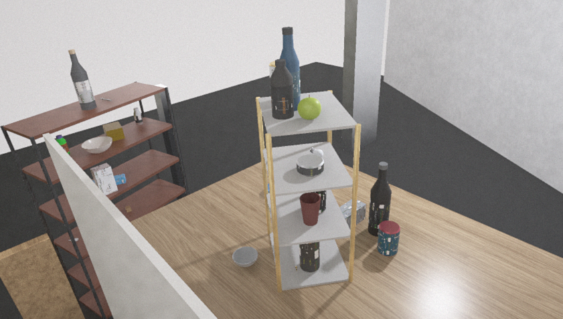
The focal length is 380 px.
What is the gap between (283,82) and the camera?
3.293ft

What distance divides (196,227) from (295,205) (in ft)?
1.56

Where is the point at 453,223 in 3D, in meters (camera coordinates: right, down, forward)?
(0.682, 0.255, 1.497)

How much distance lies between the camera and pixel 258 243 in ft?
4.76

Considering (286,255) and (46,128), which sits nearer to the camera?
(286,255)

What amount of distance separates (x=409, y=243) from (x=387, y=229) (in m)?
0.16

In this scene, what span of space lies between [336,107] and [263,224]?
0.65 m

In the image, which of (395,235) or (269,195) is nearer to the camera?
(395,235)

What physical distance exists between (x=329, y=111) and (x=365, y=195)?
71.9 centimetres

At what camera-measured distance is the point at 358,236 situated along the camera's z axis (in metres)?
1.46

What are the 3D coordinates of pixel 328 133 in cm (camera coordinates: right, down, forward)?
(16.4, -9.0, 132.1)

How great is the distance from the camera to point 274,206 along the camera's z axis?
1072mm

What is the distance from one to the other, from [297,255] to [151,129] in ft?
4.48

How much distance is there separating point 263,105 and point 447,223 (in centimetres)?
89.4

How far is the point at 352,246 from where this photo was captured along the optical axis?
1185mm

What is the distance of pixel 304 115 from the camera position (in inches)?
40.02

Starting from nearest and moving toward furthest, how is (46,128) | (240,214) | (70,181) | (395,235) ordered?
(70,181) → (395,235) → (240,214) → (46,128)

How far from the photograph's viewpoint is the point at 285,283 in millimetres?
1259

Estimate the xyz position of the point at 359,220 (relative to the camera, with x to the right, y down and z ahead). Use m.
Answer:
(0.316, 0.249, 1.526)

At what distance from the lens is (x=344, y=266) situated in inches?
51.63

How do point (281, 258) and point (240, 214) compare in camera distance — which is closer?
point (281, 258)

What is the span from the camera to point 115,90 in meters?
2.25

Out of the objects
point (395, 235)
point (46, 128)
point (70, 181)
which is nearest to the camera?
point (70, 181)
